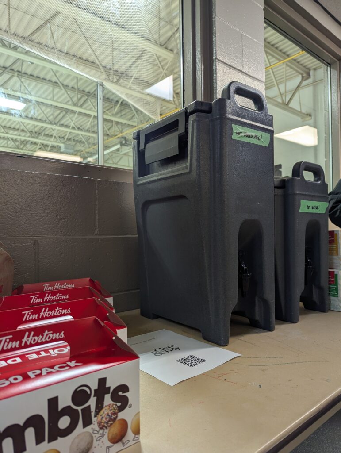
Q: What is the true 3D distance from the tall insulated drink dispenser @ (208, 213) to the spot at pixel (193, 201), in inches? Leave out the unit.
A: 2.0
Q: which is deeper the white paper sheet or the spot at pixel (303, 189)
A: spot at pixel (303, 189)
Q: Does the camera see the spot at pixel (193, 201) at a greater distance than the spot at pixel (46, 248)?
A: Nope
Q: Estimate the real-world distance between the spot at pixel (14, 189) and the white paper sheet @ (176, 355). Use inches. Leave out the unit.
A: 23.0
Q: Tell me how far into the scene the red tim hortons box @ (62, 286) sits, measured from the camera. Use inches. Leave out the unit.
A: 31.8
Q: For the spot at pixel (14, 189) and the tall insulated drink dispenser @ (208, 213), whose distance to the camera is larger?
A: spot at pixel (14, 189)
